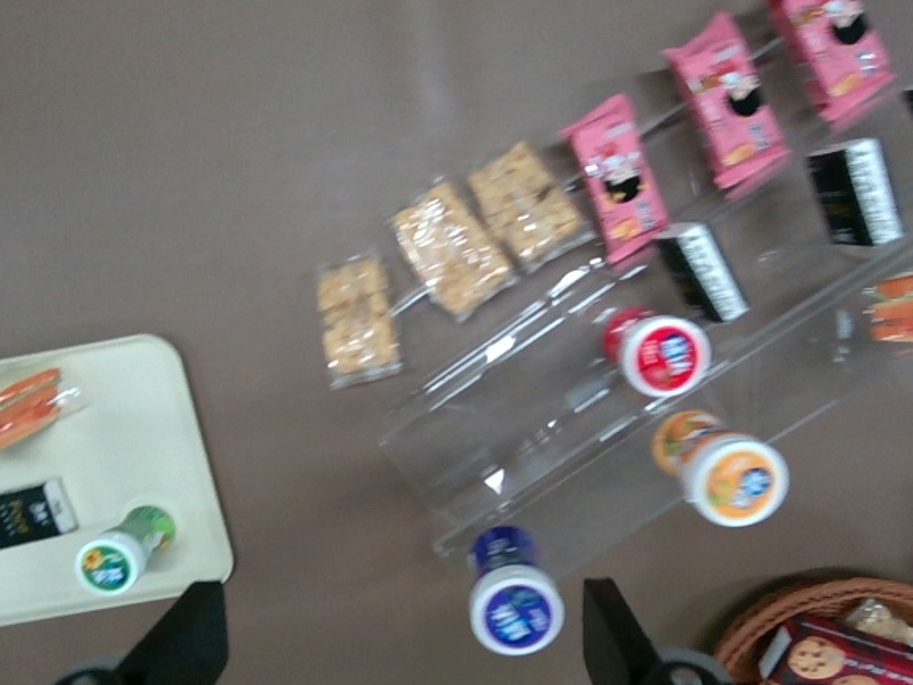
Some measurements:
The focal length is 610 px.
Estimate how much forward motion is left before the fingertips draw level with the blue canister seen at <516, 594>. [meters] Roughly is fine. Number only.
0.21
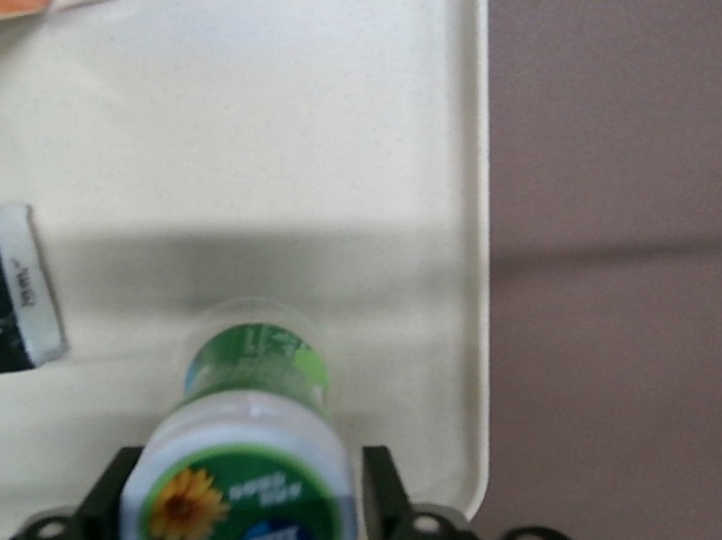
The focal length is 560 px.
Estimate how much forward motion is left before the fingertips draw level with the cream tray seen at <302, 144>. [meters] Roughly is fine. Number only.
0.04
